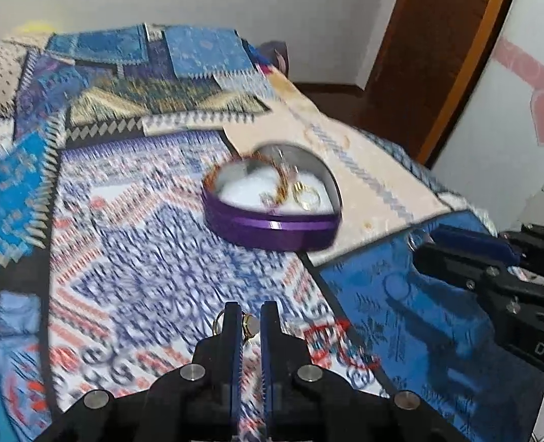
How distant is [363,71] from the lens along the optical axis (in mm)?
2054

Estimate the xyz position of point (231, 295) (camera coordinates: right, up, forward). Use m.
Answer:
(-0.025, -0.045, 0.186)

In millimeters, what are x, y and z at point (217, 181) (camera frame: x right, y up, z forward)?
(-39, 29, 224)

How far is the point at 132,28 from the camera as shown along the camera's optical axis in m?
0.665

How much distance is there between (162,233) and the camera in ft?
0.706

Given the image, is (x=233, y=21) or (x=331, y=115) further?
(x=331, y=115)

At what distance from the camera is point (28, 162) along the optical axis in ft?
0.718

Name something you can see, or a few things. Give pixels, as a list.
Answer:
- gold ring (247, 327)

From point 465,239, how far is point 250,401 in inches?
5.73

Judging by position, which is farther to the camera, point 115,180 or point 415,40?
point 415,40

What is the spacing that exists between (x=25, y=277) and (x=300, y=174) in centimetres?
21.0

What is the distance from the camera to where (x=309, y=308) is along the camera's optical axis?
0.609 ft

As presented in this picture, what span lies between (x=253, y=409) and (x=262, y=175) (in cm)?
16.9

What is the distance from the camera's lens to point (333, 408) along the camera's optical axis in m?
0.065

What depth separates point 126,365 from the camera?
0.122 meters

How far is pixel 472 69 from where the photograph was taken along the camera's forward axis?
2.883ft

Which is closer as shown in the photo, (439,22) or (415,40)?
(439,22)

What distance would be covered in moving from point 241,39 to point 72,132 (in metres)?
0.602
